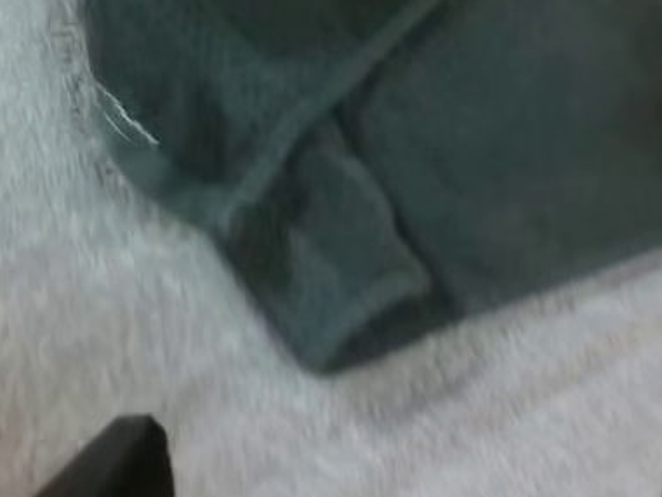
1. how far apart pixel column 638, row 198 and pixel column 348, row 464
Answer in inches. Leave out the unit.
5.6
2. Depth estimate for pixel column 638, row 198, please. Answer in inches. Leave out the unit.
15.2
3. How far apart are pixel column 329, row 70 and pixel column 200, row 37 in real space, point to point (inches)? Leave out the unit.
1.9
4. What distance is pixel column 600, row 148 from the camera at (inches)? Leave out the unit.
15.2
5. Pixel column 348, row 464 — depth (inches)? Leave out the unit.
14.2
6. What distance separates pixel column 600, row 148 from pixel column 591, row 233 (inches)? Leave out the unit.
1.3
